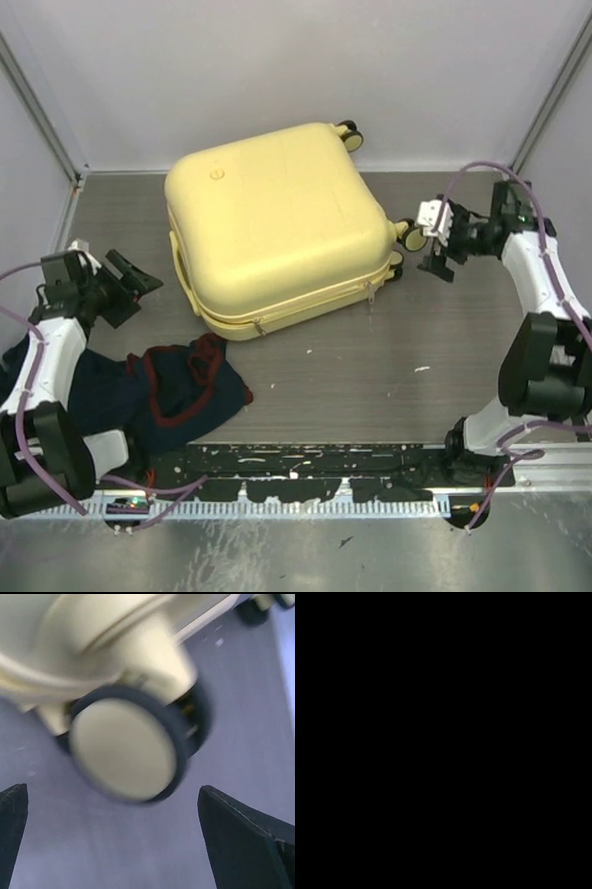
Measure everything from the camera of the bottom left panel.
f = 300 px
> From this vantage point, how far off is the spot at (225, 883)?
The camera is 113 mm from the spot at (225, 883).
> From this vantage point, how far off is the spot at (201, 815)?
The camera is 145 mm from the spot at (201, 815).
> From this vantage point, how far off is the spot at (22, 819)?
The camera is 135 mm from the spot at (22, 819).
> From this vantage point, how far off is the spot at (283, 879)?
The camera is 75 mm from the spot at (283, 879).
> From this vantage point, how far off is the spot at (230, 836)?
The camera is 109 mm from the spot at (230, 836).
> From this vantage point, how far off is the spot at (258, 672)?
The camera is 430 mm from the spot at (258, 672).
